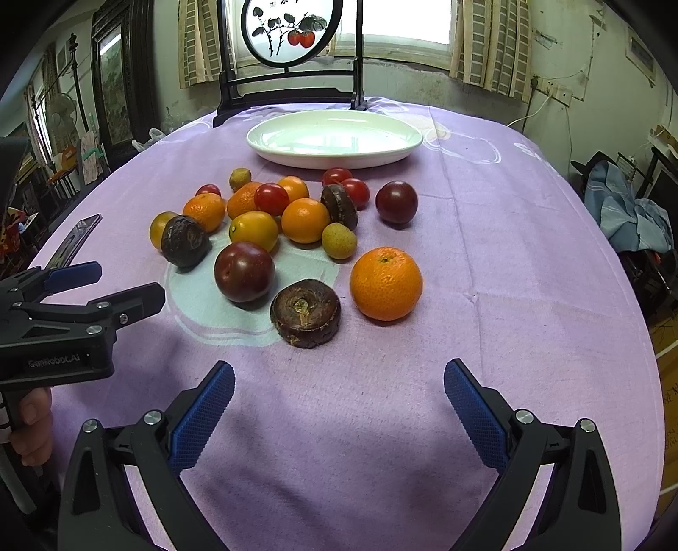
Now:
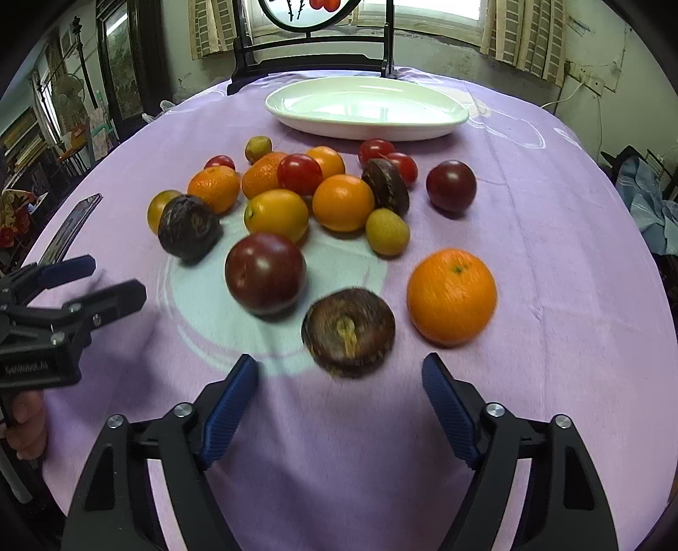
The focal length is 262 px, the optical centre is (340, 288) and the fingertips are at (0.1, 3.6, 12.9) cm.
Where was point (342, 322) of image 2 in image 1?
[299, 302]
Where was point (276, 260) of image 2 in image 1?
[252, 260]
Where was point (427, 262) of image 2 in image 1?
[362, 257]
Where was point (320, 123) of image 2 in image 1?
[291, 156]
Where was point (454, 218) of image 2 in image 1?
[399, 229]
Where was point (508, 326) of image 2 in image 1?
[442, 309]
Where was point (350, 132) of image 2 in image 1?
[315, 162]
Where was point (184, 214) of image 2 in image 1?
[182, 229]
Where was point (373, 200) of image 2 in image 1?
[328, 217]
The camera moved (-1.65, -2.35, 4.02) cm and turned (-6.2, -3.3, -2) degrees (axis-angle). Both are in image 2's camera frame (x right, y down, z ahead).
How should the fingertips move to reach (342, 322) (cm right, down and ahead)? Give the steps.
Match in image 1: (299, 302)
Lens distortion: small
Without the rotation = (299, 302) rotated by (6.2, 3.3, 2) degrees = (314, 272)
Shift in y = 272 − 322 = -50 px
Pixels from centre = 272 − 288 = -16 px
Depth = (focal length × move down − pixels from centre × move ahead) ÷ shift = (262 × (-2.35) − (-16) × 4.02) ÷ (-50) = (-615.7 − (-64.32)) ÷ (-50) = -551.38 ÷ (-50) = 11.0 cm
Right of the camera = (x − centre x) × depth ÷ focal length = (342 − 340) × 11.0 ÷ 262 = 0.1 cm
Down from the camera = (y − centre y) × depth ÷ focal length = (322 − 288) × 11.0 ÷ 262 = 1.4 cm
Offset = (right, down, depth) − fingertips = (0.1, 1.4, 11.0) − (0.1, 3.6, 12.9) = (0.0, -2.2, -1.9) cm
Between the fingers? no
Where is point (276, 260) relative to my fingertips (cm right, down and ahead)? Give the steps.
Match in image 1: (252, 260)
Lens distortion: small
Without the rotation = (252, 260) rotated by (6.2, 3.3, 2) degrees = (269, 229)
Shift in y = 229 − 260 = -31 px
Pixels from centre = 229 − 288 = -59 px
Depth = (focal length × move down − pixels from centre × move ahead) ÷ shift = (262 × (-2.35) − (-59) × 4.02) ÷ (-31) = (-615.7 − (-237.18)) ÷ (-31) = -378.52 ÷ (-31) = 12.2 cm
Right of the camera = (x − centre x) × depth ÷ focal length = (276 − 340) × 12.2 ÷ 262 = -3.0 cm
Down from the camera = (y − centre y) × depth ÷ focal length = (260 − 288) × 12.2 ÷ 262 = -1.3 cm
Offset = (right, down, depth) − fingertips = (-3.0, -1.3, 12.2) − (0.1, 3.6, 12.9) = (-3.1, -4.9, -0.7) cm
Between the fingers? no
